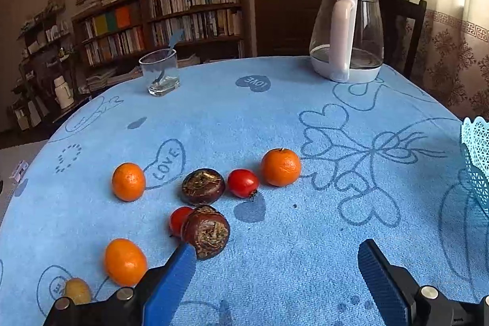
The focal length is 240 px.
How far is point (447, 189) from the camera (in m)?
0.234
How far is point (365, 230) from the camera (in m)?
0.203
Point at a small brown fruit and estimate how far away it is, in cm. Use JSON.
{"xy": [205, 228], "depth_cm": 17.5}
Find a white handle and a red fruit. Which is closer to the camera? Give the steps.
White handle: at (344, 11), depth ~ 30.0 cm
Red fruit: at (242, 183), depth ~ 22.1 cm
Compare the depths: 22.1 < 30.0
Closer: red fruit
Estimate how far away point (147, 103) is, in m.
0.381
